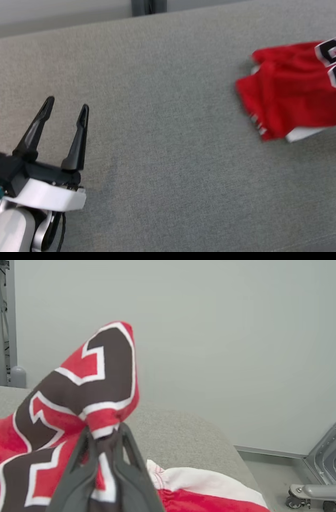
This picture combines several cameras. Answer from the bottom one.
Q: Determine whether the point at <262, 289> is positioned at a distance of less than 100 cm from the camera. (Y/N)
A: Y
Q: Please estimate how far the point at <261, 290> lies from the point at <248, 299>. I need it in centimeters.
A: Around 2.9 cm.
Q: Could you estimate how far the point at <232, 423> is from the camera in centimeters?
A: Depth: 81.7 cm.
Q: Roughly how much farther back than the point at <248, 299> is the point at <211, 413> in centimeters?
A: Roughly 14.6 cm.
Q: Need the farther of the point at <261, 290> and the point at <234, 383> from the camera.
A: The point at <234, 383>, by depth.
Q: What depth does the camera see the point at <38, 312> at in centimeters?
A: Roughly 55.5 cm from the viewpoint.
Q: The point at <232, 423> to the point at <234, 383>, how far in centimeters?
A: roughly 13.6 cm
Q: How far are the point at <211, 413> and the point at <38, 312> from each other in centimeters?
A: Around 52.4 cm.
